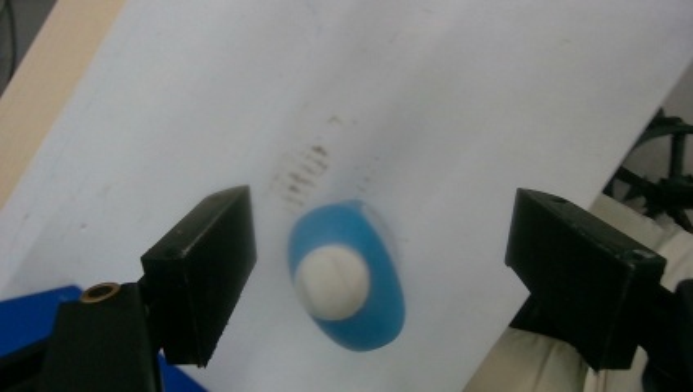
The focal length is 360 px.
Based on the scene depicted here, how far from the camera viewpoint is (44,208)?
38.2 centimetres

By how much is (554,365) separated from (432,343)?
214 mm

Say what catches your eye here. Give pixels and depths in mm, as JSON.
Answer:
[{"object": "bottle", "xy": [348, 275], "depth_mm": 150}]

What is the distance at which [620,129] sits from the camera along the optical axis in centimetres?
31.8

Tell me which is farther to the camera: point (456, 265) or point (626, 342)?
point (456, 265)

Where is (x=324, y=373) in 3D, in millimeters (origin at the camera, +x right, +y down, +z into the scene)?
(-22, 173, 346)

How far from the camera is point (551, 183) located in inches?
12.76

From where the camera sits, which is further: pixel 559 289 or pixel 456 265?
pixel 456 265

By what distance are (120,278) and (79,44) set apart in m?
0.256

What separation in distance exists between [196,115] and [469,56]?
0.906 ft

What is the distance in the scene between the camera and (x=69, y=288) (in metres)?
0.369

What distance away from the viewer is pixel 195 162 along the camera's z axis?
0.363 metres

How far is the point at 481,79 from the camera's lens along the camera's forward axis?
332mm

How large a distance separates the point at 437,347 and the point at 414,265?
0.262 ft

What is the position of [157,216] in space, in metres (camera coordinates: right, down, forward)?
(-0.197, 0.021, 0.367)

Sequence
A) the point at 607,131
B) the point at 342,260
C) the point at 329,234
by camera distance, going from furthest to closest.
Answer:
the point at 607,131 → the point at 329,234 → the point at 342,260

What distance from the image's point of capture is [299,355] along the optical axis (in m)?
0.348

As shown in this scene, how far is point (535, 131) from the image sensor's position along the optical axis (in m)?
0.326
